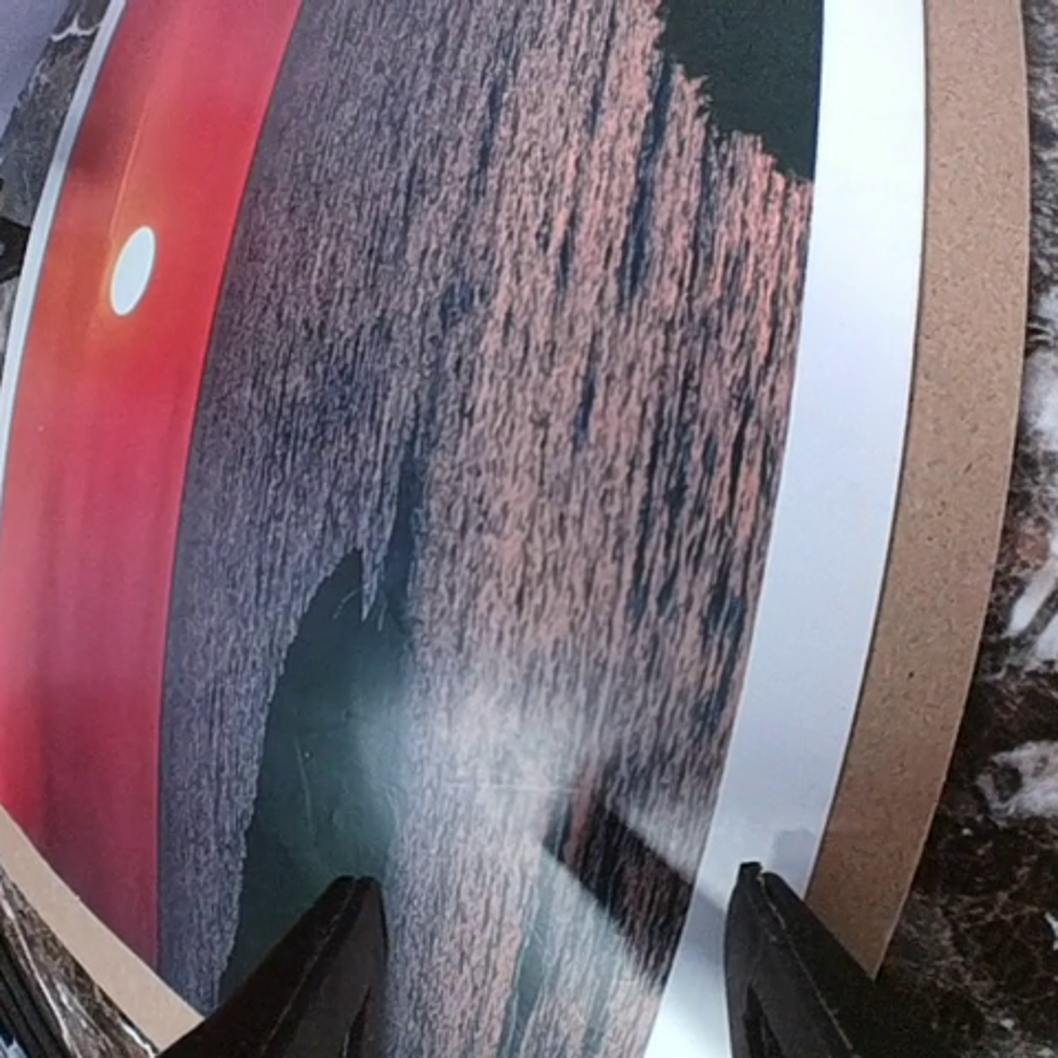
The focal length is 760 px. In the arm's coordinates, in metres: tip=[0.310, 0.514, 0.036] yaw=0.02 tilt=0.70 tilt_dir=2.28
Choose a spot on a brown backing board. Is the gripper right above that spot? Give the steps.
Brown backing board: pixel (977, 104)
Spot straight below the gripper: (602, 878)
Gap right in the picture ≈ 0.062 m
Gap up in the picture ≈ 0.111 m
Picture right, in the arm's axes = (cos(yaw), sin(yaw)) = (cos(0.02), sin(0.02)) = (1.000, 0.020)
Picture up, in the arm's axes = (-sin(yaw), cos(yaw)) = (-0.020, 1.000)
Move = gap right × picture right + gap up × picture up = 0.062 × (1.000, 0.020) + 0.111 × (-0.020, 1.000) = (0.060, 0.112) m
Target = tip + move = (0.310, 0.514) + (0.060, 0.112) = (0.370, 0.626) m
Length of the move = √(0.060² + 0.112²) = 0.127 m
Lined up (within 0.02 m)? 0.127 ≥ 0.02, so no
